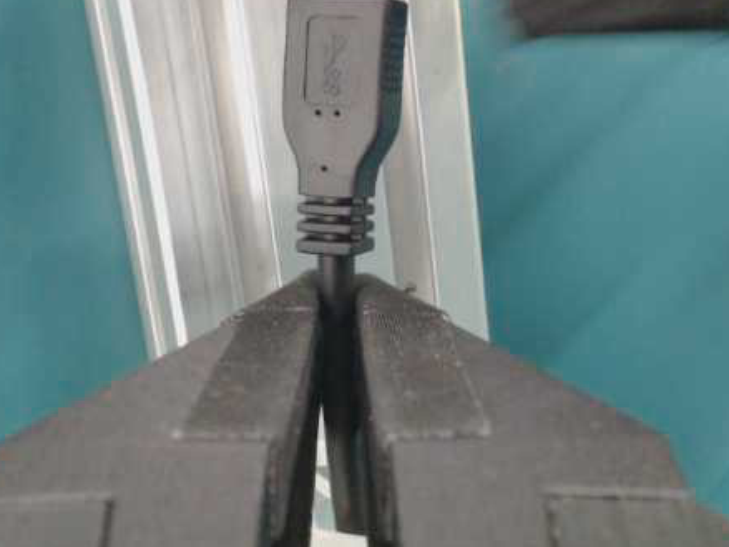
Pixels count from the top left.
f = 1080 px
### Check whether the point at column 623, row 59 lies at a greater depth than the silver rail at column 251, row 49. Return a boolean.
true

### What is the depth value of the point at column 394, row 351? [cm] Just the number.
12.0

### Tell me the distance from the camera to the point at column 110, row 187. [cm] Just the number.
19.6

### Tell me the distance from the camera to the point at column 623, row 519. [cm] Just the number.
8.1

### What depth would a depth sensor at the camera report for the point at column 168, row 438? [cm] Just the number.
9.4

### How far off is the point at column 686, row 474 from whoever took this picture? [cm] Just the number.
27.8

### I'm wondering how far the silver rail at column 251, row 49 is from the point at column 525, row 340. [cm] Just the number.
10.6

